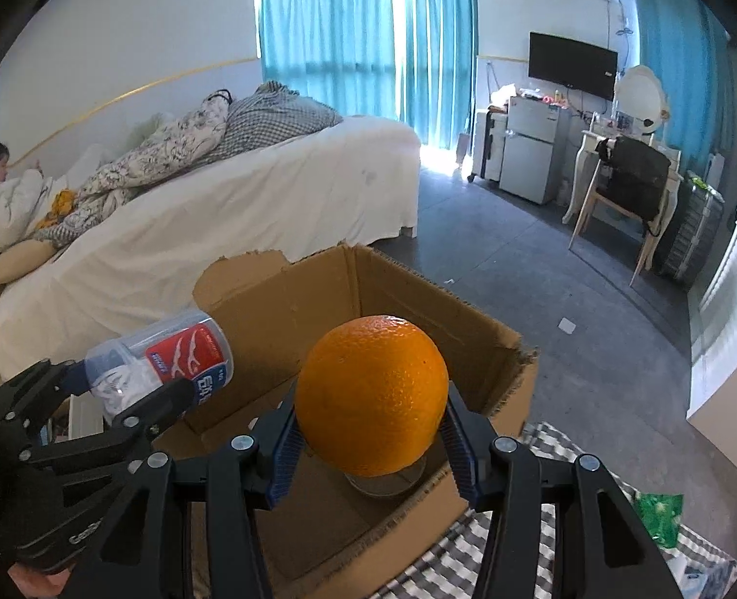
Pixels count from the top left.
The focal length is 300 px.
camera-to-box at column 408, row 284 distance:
29.2 centimetres
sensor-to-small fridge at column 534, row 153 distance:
173.7 centimetres
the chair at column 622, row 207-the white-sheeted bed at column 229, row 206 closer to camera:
The white-sheeted bed
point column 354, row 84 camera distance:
242.3 centimetres
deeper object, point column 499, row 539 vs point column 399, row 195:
Point column 399, row 195
